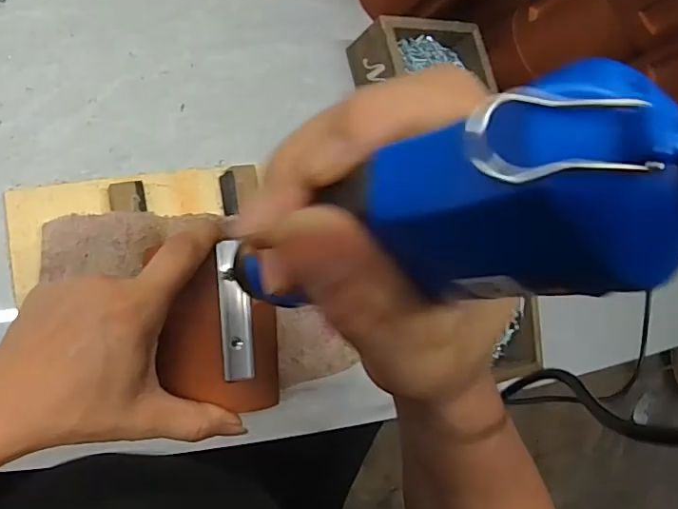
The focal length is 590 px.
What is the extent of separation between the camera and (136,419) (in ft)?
0.879

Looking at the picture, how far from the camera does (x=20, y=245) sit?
0.348 metres

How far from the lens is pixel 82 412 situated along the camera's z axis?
246mm

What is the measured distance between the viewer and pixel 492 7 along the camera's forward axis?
47.6 cm

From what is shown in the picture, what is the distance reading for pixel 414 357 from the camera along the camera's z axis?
0.143m

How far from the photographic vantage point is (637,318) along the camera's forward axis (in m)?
0.630
